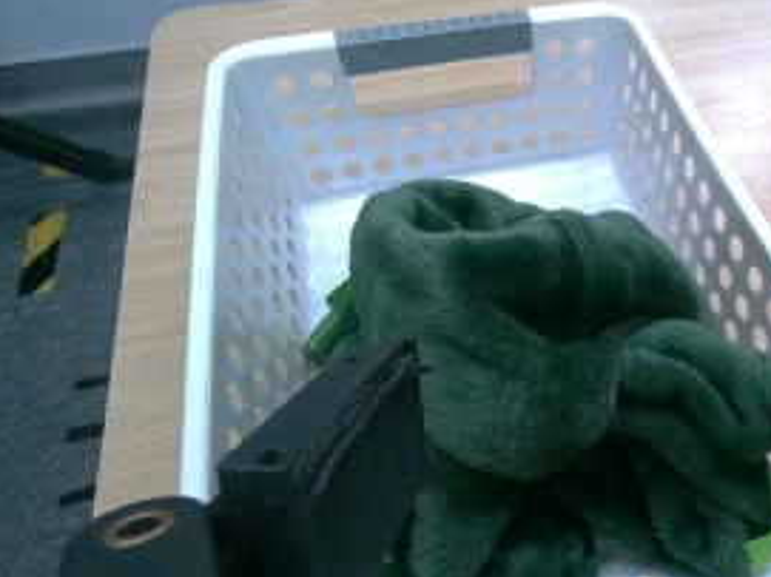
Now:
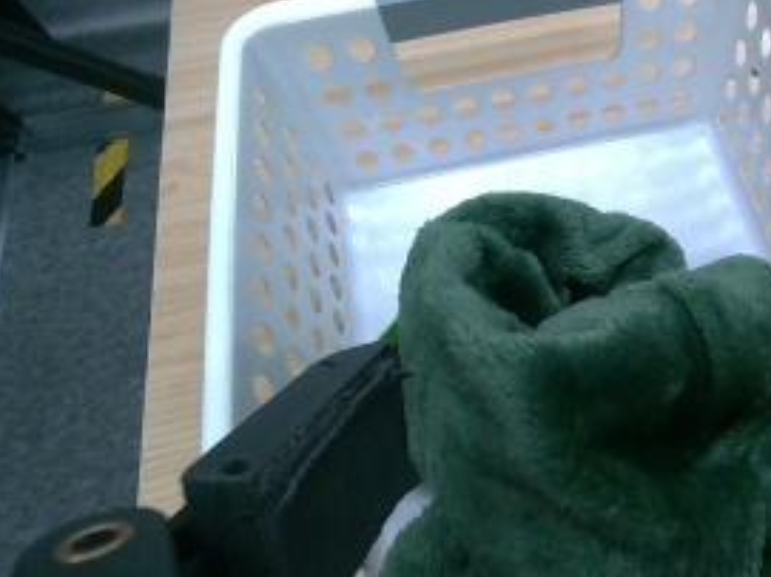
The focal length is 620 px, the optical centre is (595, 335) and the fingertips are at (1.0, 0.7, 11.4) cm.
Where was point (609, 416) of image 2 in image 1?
[503, 288]
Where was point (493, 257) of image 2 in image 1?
[425, 215]
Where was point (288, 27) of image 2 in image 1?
[263, 59]
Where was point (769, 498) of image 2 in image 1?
[627, 359]
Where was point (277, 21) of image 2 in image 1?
[254, 54]
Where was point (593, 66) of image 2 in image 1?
[512, 103]
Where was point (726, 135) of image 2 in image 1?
[623, 160]
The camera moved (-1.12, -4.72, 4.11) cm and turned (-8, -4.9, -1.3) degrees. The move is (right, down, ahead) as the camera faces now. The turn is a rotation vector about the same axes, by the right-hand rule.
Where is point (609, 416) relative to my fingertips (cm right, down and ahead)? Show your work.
Same point in image 1: (503, 288)
Lens distortion: small
Corrected for the turn = (503, 288) rotated by (8, 4.9, 1.3) degrees = (557, 199)
Disparity in y = 199 - 416 = -217 px
Pixels from centre = 199 - 335 = -136 px
Depth = (focal length * move down - pixels from centre * move ahead) / disparity = (620 * (-4.72) - (-136) * 4.11) / (-217) = (-2926.4 - (-558.96)) / (-217) = -2367.44 / (-217) = 10.9 cm
Right of the camera = (x - centre x) * depth / focal length = (609 - 595) * 10.9 / 620 = 0.2 cm
Down from the camera = (y - centre y) * depth / focal length = (416 - 335) * 10.9 / 620 = 1.4 cm
Offset = (right, down, depth) - fingertips = (0.2, 1.4, 10.9) - (1.0, 0.7, 11.4) = (-0.8, 0.7, -0.5) cm
Would the fingertips close on that exact spot? yes
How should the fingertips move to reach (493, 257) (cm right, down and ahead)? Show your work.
Same point in image 1: (425, 215)
Lens distortion: small
Corrected for the turn = (425, 215) rotated by (8, 4.9, 1.3) degrees = (479, 122)
Disparity in y = 122 - 257 = -135 px
Pixels from centre = 122 - 335 = -213 px
Depth = (focal length * move down - pixels from centre * move ahead) / disparity = (620 * (-4.72) - (-213) * 4.11) / (-135) = (-2926.4 - (-875.43)) / (-135) = -2050.97 / (-135) = 15.2 cm
Right of the camera = (x - centre x) * depth / focal length = (493 - 595) * 15.2 / 620 = -2.5 cm
Down from the camera = (y - centre y) * depth / focal length = (257 - 335) * 15.2 / 620 = -1.9 cm
Offset = (right, down, depth) - fingertips = (-2.5, -1.9, 15.2) - (1.0, 0.7, 11.4) = (-3.5, -2.6, 3.8) cm
Would the fingertips close on that exact spot? no
